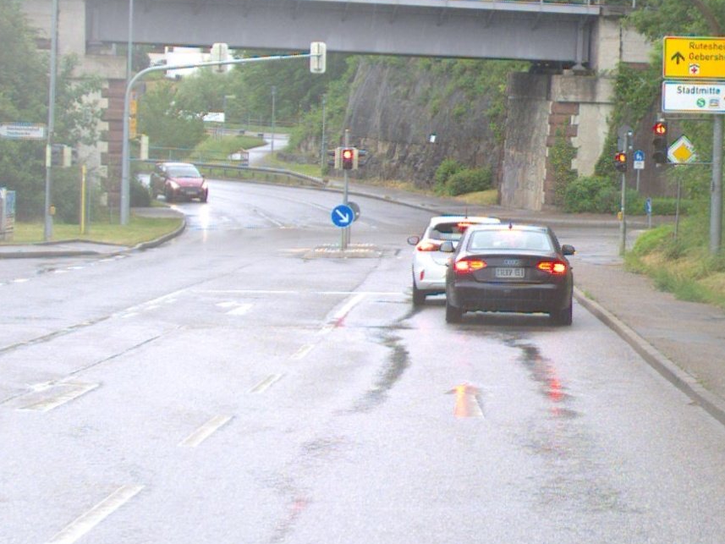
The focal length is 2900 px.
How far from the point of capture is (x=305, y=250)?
248ft

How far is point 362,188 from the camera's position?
7545cm

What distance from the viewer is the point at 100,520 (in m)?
14.6

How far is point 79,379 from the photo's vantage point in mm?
26551

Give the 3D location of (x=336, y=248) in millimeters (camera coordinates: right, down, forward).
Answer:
(-686, -606, 75135)

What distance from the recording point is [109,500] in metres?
15.7

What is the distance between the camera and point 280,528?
14274mm

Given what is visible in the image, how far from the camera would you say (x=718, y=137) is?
215 ft

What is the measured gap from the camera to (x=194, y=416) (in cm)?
2225

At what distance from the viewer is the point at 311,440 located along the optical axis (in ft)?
64.7

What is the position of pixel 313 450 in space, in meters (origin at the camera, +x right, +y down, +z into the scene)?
(-0.32, 1.16, 18.96)

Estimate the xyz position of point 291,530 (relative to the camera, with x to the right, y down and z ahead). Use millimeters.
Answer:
(-343, 1248, 14162)
